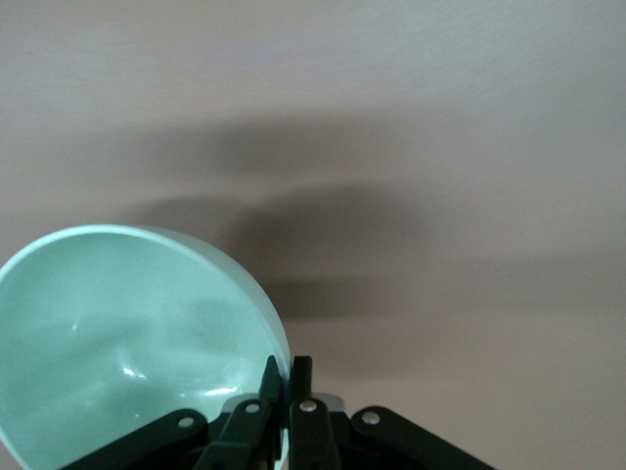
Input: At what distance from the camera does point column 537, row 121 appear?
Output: 0.19m, roughly.
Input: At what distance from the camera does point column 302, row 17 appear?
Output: 0.18m, roughly.
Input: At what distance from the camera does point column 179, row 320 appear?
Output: 0.19m, roughly.
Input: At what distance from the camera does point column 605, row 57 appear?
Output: 0.17m, roughly.
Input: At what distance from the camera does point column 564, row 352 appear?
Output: 0.23m, roughly.
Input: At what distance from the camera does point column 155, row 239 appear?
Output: 0.14m, roughly.
